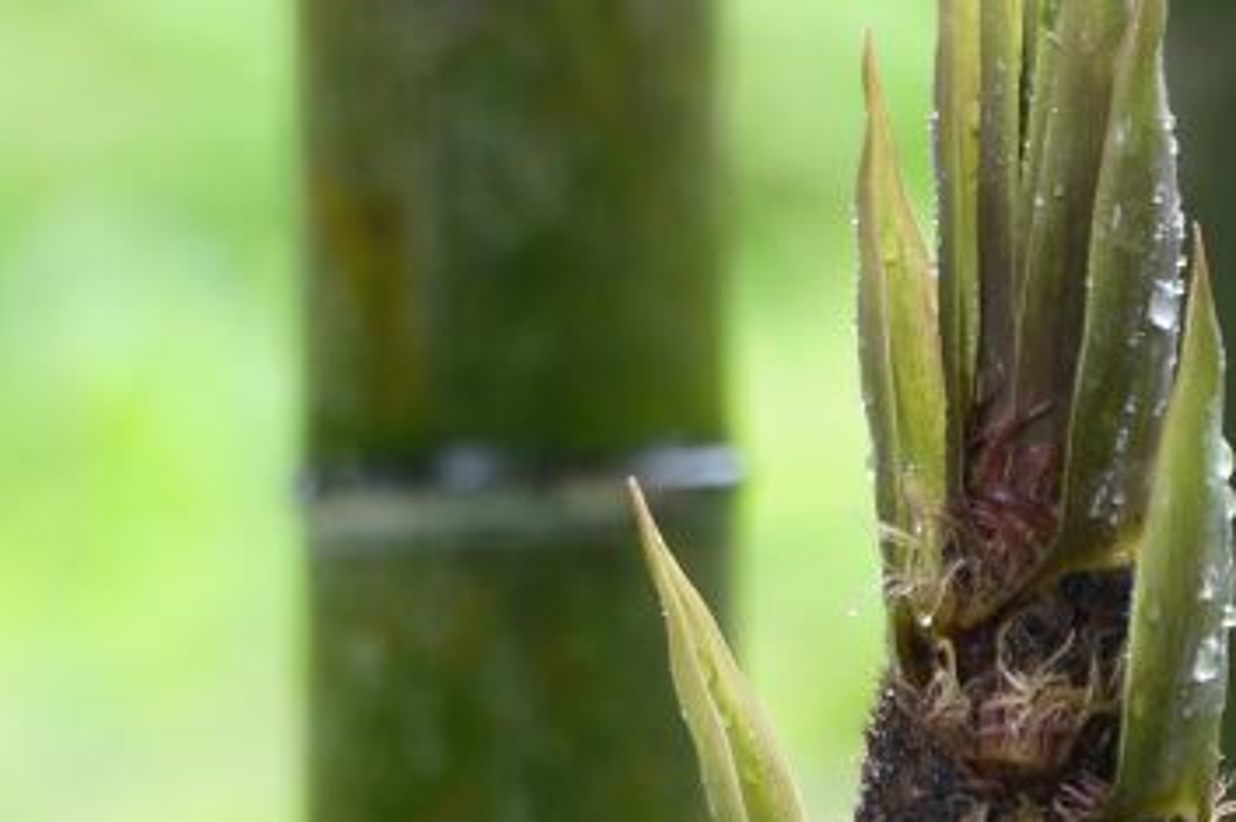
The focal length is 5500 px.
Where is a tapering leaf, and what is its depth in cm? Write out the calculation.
Position in the image: (1181, 592)
Edge pixels: (1160, 816), (1202, 257)
Size in the image = sqrt((1202 - 1160)**2 + (816 - 257)**2) = 561 px
Real size ~ 6.0 cm
Distance from the camera = focal length * real size / size in the image = 5500 * 6.0 / 561 = 58.8 cm
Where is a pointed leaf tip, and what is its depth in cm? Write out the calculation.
Position in the image: (901, 365)
Edge pixels: (873, 43), (915, 617)
Size in the image = sqrt((915 - 873)**2 + (617 - 43)**2) = 576 px
Real size ~ 6.2 cm
Distance from the camera = focal length * real size / size in the image = 5500 * 6.2 / 576 = 59.2 cm
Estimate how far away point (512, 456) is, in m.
0.883
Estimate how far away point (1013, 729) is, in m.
0.594
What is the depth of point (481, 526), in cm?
88.4
